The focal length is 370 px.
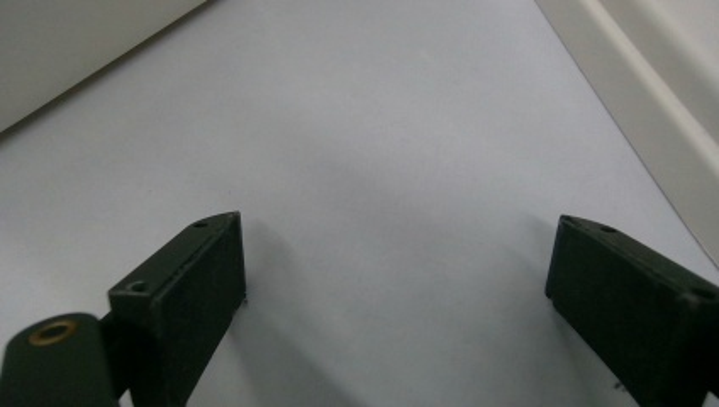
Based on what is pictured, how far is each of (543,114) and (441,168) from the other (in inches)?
1.74

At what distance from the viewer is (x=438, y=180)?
0.389 feet

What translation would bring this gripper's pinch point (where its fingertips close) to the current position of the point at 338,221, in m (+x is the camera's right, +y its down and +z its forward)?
(-0.015, -0.003, 0.001)

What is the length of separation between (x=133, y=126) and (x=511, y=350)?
0.14 metres

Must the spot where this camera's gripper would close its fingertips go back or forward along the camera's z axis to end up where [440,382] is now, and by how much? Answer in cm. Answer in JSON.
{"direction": "back", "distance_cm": 1.9}

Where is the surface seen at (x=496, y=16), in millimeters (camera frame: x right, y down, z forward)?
(57, -79, 152)

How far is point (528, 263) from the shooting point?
0.348 ft

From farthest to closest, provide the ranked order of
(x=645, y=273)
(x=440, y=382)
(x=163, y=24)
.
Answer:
(x=163, y=24) > (x=440, y=382) > (x=645, y=273)

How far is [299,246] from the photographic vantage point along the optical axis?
10.9 cm

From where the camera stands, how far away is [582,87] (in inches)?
5.30

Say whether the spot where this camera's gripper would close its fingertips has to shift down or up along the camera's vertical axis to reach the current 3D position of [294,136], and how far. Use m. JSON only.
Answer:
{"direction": "up", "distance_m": 0.032}

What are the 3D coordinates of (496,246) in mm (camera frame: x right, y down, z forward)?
(41, 12, 109)

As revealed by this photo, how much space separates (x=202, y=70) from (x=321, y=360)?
0.376ft

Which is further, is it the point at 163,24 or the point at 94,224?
the point at 163,24

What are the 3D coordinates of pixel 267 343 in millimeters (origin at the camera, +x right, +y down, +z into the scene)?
(-24, 37, 98)

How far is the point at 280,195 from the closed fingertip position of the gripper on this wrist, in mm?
36

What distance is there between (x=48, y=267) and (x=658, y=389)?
0.15 m

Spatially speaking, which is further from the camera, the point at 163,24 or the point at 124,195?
the point at 163,24

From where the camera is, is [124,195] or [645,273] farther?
[124,195]

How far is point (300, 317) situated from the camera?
0.10 metres

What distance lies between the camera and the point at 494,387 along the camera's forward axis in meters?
0.09

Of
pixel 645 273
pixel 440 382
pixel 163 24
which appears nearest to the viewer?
pixel 645 273

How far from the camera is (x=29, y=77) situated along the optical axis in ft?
0.38

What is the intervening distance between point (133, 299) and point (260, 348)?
0.160ft

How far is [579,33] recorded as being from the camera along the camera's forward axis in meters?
0.14

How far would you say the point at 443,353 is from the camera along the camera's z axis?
0.315ft

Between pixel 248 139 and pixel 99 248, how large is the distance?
0.184 feet
